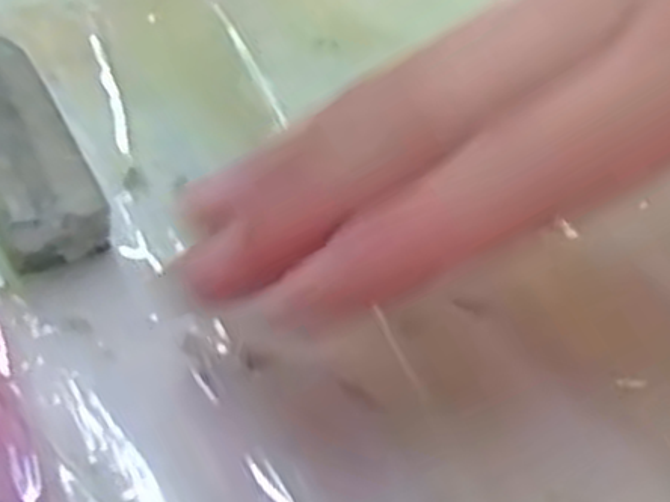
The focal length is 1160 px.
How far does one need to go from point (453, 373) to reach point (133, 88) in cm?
10.9

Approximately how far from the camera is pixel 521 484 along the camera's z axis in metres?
0.199

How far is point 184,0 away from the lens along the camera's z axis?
304 millimetres

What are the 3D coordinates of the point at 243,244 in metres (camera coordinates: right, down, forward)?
(-0.015, -0.001, 0.192)

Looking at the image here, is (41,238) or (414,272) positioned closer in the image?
(414,272)

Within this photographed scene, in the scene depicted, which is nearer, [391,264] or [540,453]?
[391,264]

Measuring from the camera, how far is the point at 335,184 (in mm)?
192

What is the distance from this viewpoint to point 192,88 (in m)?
0.274

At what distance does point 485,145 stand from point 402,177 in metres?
0.014

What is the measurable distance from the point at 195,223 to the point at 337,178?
0.085ft

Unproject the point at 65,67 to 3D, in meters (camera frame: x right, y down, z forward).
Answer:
(-0.065, -0.044, 0.274)

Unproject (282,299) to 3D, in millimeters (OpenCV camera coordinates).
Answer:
(-8, 8, 185)

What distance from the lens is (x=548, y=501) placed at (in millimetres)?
197

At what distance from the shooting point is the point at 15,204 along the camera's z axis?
0.218 metres

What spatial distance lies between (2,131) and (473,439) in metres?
0.111

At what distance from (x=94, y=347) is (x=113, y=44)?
0.102m

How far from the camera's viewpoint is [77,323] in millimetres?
213

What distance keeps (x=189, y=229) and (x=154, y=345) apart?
0.025 metres

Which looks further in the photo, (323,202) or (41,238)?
(41,238)

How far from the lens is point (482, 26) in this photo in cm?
20.4

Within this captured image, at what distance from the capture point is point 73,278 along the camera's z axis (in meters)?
0.221
